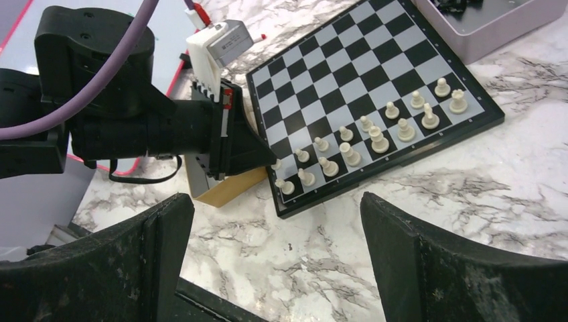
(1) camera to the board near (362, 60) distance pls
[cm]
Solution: about 41.1 centimeters
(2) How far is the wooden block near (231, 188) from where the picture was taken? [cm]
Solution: about 42.7 centimeters
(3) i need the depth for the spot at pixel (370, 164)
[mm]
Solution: about 347 millimeters
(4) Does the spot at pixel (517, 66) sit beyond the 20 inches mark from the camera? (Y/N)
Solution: N
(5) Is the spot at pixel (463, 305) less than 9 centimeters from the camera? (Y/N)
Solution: Y
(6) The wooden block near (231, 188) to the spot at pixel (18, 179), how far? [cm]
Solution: about 55.5 centimeters
